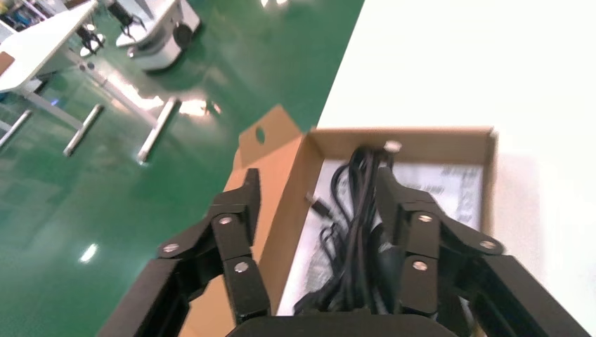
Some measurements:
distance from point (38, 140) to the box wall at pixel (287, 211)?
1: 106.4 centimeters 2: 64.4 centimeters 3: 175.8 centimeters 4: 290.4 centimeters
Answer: 4
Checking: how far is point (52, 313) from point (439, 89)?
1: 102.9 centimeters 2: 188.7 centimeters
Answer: 2
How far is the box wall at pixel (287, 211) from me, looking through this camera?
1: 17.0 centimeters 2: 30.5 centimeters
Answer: 2
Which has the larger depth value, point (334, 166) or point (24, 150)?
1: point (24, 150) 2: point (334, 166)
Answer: 1
